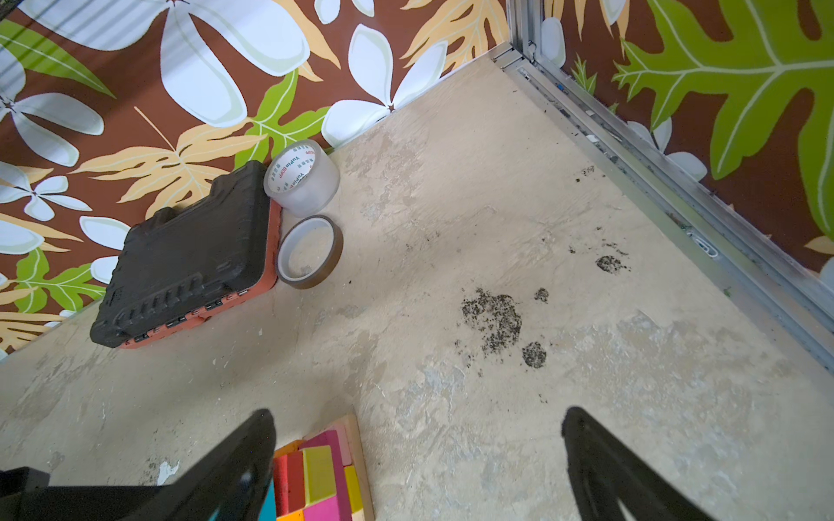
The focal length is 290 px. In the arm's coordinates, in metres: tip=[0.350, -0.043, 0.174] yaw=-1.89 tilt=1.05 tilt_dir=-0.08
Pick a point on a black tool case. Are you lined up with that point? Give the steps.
Black tool case: at (192, 255)
Where the gripper would land if it went straight down: (493, 435)
Error right in the image ≈ -0.341 m
Error up in the image ≈ 0.191 m
Image right, in the arm's axes = (cos(yaw), sin(yaw)) = (cos(-1.89), sin(-1.89)) = (-0.314, -0.949)
Image up, in the arm's axes = (-sin(yaw), cos(yaw)) = (0.949, -0.314)
Move = error right × image right + error up × image up = -0.341 × (-0.314, -0.949) + 0.191 × (0.949, -0.314) = (0.288, 0.264) m
New position = tip + move = (0.350, -0.043) + (0.288, 0.264) = (0.638, 0.221) m
Length of the move = √(0.288² + 0.264²) = 0.391 m
Lined up (within 0.02 m)? 0.391 ≥ 0.02, so no
